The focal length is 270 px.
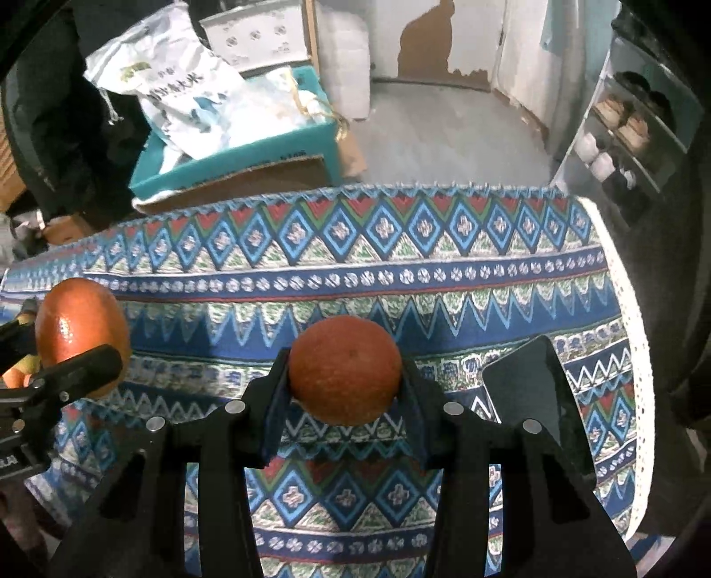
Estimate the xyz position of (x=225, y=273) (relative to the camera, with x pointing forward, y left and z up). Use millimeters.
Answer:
(223, 103, 13)

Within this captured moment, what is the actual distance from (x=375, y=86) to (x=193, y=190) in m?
1.235

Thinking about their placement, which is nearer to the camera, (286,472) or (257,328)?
(286,472)

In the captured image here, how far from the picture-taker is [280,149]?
1.171 ft

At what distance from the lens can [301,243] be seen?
223 mm

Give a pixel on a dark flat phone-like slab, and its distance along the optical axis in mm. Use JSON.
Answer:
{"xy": [533, 396], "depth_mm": 159}

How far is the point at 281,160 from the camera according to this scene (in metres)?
0.372

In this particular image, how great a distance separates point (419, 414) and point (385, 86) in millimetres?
1511

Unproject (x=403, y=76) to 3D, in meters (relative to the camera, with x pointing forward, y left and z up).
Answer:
(1.130, -0.324, 1.138)

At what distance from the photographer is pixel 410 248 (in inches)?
8.65

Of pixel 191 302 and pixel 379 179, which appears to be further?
pixel 379 179

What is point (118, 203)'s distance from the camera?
0.573 metres

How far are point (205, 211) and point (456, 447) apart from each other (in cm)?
26.7

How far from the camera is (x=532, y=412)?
6.06 inches

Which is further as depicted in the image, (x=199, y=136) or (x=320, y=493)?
(x=199, y=136)

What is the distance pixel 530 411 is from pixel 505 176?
91.6 centimetres

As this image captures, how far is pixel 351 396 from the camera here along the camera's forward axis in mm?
88

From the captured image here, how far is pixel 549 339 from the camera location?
17.6 centimetres
